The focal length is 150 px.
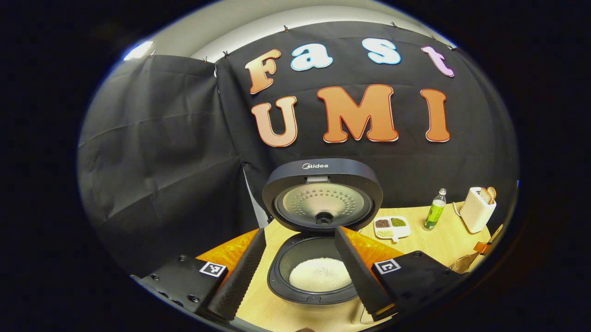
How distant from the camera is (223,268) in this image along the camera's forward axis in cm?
6.2

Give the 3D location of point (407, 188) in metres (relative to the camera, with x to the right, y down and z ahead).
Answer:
(0.555, 0.118, 0.574)

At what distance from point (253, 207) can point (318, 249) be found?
963 mm

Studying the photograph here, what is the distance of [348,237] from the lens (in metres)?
0.12

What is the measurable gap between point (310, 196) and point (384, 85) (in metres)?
0.65

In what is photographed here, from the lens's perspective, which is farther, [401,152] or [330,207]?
[401,152]

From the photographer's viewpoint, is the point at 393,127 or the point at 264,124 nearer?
the point at 393,127

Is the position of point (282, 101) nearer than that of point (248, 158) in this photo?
Yes

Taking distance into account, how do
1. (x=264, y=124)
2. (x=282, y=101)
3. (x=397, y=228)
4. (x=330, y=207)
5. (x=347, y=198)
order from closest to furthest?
(x=347, y=198) → (x=330, y=207) → (x=397, y=228) → (x=282, y=101) → (x=264, y=124)

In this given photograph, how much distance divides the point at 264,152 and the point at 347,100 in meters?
0.67

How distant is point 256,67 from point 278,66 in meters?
0.19

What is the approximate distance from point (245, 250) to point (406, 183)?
0.75 meters

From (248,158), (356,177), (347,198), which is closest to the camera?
(356,177)

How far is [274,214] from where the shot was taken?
31.7 cm

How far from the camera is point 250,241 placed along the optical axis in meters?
0.11

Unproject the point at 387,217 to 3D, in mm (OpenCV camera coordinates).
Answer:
(420, 260, 545)

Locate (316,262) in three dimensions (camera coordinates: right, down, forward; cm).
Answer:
(6.1, 33.0, 36.2)

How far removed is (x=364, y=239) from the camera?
0.351 feet

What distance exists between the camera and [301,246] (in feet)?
1.15

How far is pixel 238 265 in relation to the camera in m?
0.07

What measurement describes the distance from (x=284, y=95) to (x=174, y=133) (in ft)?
2.17

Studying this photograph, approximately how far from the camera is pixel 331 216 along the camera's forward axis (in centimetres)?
30.5

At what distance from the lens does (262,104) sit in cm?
82.6
